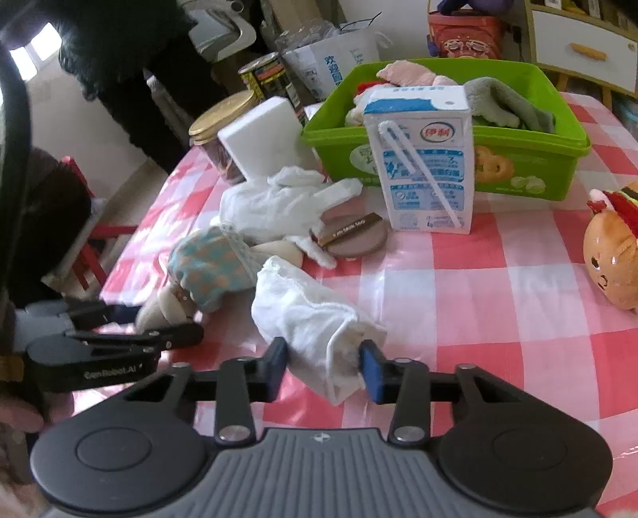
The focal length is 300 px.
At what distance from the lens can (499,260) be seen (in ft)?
0.598

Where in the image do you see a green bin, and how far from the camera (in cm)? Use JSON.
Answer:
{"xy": [530, 167], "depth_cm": 17.7}

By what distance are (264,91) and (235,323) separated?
261 millimetres

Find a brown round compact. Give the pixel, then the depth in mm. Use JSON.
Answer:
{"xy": [355, 239], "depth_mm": 223}

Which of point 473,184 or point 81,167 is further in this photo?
point 81,167

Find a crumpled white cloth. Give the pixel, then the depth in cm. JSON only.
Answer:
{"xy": [315, 318], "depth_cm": 13.3}

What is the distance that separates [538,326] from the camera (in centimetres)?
14.7

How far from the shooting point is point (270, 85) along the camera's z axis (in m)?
0.288

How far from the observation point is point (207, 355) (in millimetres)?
224

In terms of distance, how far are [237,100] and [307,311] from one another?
24.8 centimetres

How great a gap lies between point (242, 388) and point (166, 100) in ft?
2.909

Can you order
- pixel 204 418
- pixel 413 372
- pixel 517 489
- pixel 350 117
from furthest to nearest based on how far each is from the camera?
pixel 350 117 > pixel 204 418 > pixel 413 372 > pixel 517 489

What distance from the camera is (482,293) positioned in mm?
175

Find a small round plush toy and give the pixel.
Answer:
[614, 259]

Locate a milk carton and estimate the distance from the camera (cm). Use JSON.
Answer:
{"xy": [422, 159], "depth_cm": 16.6}

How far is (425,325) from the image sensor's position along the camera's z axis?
0.580 feet

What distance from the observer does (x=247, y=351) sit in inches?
8.36

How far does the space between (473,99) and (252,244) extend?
0.779 ft

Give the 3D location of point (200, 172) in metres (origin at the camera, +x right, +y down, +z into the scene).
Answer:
(-0.197, -0.169, 0.437)

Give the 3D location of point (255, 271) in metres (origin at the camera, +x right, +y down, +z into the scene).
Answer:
(-0.048, -0.003, 0.214)

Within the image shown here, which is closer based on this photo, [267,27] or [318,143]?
[318,143]

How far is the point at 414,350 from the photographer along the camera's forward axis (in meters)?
0.170
